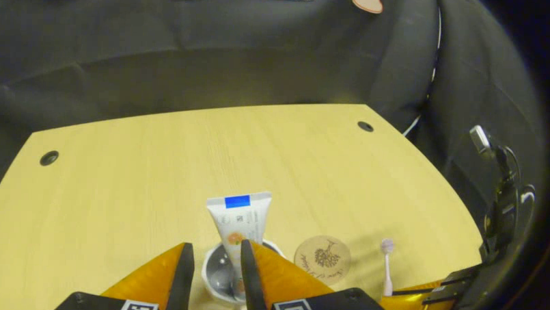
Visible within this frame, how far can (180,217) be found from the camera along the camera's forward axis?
27.7 cm

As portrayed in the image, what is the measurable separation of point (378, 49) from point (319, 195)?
60.9 centimetres

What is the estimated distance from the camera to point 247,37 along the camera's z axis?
51.9cm

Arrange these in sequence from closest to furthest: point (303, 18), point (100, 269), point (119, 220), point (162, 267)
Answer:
point (162, 267), point (100, 269), point (119, 220), point (303, 18)

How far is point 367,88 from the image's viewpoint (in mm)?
706

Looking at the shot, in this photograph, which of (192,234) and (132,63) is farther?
(132,63)

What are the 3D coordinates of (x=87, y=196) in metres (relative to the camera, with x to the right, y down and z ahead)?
(-0.309, 0.085, 0.258)

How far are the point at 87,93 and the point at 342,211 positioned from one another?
0.71 m

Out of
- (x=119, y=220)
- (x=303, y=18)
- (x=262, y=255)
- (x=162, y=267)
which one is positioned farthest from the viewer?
(x=303, y=18)

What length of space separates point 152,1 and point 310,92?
56.9 cm

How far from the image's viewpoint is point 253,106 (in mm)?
631

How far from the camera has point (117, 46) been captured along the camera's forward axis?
393mm

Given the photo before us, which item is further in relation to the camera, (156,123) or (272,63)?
(272,63)

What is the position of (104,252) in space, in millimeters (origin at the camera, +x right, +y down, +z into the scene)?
(-216, 155, 195)

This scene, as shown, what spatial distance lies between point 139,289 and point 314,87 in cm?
71.0

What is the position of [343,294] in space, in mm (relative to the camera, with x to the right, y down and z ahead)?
(36, 69, 75)

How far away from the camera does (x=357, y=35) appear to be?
562 mm

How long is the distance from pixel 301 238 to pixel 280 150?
22.7cm

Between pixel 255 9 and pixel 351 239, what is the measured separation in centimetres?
63.9

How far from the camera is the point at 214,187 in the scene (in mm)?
342

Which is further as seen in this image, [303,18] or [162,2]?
[303,18]

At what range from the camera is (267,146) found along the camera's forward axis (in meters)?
0.47

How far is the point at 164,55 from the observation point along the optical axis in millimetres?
465
